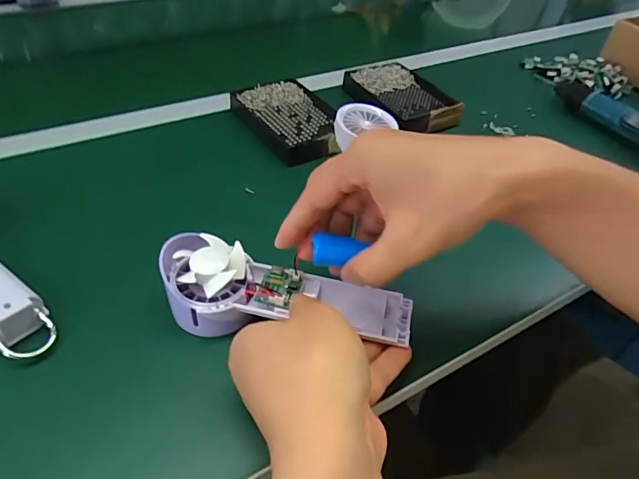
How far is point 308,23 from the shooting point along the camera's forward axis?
1110 millimetres

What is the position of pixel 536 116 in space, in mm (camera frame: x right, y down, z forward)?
(286, -162, 599)

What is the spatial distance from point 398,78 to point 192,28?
1.877ft

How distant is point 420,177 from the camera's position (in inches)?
9.45

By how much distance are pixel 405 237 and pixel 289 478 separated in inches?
5.18

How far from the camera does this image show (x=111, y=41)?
0.864 meters

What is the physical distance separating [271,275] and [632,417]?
39.8cm

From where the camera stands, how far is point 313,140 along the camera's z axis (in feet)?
1.572

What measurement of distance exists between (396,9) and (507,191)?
1138 mm

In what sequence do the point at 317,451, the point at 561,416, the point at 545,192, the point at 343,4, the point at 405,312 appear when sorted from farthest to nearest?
the point at 343,4 → the point at 561,416 → the point at 405,312 → the point at 545,192 → the point at 317,451

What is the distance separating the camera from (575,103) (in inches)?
24.34

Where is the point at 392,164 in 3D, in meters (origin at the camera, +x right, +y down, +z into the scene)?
(0.039, -0.040, 0.246)

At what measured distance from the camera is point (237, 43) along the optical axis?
3.454 feet

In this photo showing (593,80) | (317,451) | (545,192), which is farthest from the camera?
(593,80)

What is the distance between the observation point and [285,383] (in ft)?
0.679

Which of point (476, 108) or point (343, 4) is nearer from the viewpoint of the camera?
point (476, 108)

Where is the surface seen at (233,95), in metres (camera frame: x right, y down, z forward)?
(-0.102, -0.169, 0.536)

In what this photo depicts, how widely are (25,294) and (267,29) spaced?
0.927m

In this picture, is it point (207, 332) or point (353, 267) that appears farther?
point (207, 332)

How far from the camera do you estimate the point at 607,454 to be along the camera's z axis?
1.370 feet

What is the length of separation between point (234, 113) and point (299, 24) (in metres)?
0.682

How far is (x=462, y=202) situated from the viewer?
0.238 meters

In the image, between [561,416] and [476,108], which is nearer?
[561,416]
